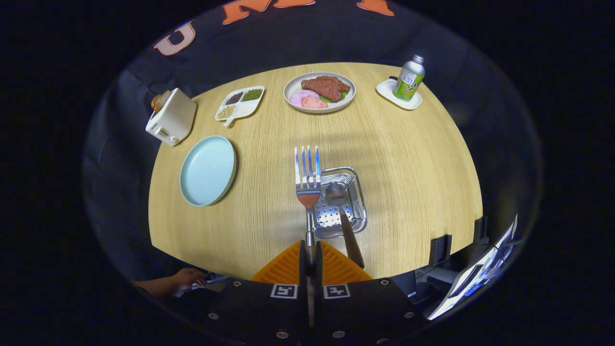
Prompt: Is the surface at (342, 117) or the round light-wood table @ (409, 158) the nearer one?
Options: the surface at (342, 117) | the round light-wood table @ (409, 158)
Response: the round light-wood table @ (409, 158)

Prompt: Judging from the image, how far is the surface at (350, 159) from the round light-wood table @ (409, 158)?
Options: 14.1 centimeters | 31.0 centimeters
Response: 14.1 centimeters

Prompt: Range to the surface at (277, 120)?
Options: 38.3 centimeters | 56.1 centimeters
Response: 38.3 centimeters

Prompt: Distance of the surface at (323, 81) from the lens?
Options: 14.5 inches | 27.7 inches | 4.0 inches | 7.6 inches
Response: 14.5 inches

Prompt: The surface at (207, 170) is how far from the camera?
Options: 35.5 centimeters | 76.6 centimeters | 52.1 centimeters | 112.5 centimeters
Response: 35.5 centimeters

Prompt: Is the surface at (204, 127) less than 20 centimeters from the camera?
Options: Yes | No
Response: No

